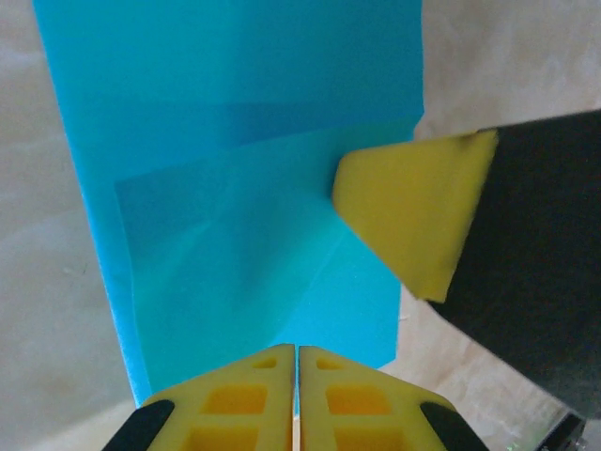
### the camera and the point at (219, 207) more than 2 inches apart?
1: No
2: Yes
2

### For this image, is the point at (593, 194) less than 4.2 inches away from the camera?
1: Yes
2: No
1

### How far does the camera sit from the point at (439, 287)?
1: 1.5 inches
2: 0.8 inches
3: 2.8 inches
4: 5.0 inches
3

### Depth estimate for the point at (583, 241), please.
1: 1.3 inches
2: 2.3 inches
2

